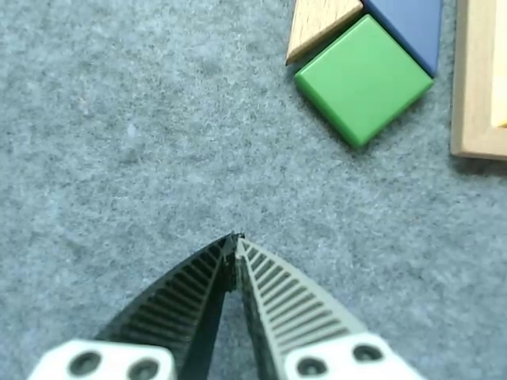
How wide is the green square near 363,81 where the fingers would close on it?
3.6 centimeters
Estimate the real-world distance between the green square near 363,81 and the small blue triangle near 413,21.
2.8 centimeters
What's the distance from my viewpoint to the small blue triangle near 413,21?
12.7 centimeters
